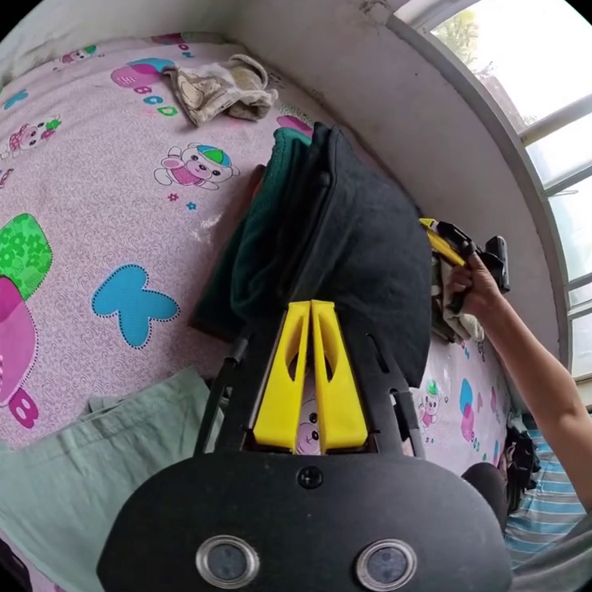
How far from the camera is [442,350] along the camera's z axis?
2.203 ft

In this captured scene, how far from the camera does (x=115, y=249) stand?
0.836 feet

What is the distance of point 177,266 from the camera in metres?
0.30

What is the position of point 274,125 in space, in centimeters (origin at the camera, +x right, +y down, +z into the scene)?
(-6.8, -51.3, 56.5)

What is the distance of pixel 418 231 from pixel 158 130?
557 mm

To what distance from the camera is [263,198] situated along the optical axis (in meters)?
0.24

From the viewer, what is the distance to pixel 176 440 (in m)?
0.20

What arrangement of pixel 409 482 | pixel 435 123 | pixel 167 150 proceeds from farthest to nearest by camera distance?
pixel 435 123
pixel 167 150
pixel 409 482

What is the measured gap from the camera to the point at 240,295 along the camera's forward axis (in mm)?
200

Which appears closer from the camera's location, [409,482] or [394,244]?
[409,482]

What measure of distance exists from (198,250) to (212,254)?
24 mm

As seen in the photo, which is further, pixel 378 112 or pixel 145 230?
pixel 378 112

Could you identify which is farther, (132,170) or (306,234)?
(132,170)

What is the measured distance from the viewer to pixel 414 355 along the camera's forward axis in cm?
28.3

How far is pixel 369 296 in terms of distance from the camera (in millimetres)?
233

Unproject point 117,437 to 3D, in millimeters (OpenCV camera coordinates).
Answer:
(-201, 153, 170)

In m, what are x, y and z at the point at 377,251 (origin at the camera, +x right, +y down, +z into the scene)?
(0.092, -0.051, 0.243)

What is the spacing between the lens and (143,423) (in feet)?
0.61

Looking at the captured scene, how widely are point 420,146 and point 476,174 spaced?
26.5 cm

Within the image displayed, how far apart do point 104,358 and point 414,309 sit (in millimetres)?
413

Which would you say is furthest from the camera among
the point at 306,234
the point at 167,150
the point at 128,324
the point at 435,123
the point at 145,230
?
the point at 435,123

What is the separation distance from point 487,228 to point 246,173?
104.6cm

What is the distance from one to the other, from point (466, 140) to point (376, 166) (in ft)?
1.34
